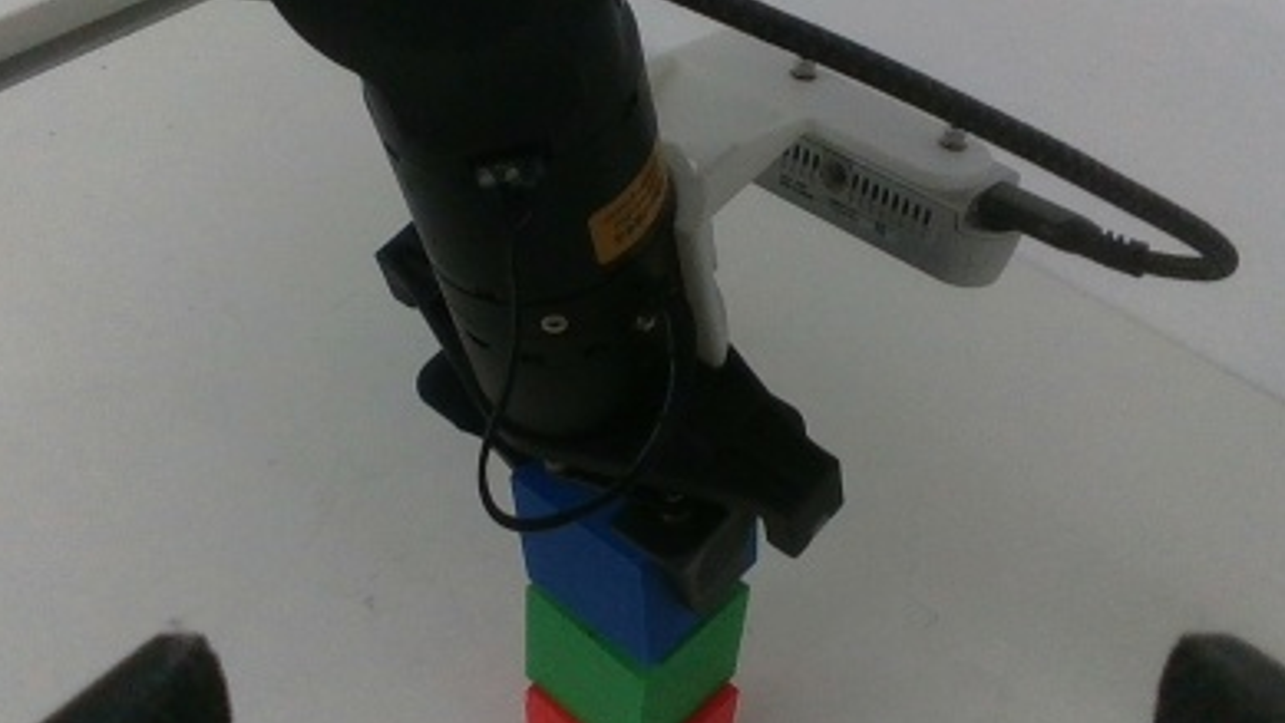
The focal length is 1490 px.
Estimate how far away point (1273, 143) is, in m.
0.598
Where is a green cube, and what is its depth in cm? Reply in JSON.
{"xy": [629, 701], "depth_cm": 44.1}
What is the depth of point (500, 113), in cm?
26.2
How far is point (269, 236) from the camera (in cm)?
69.9
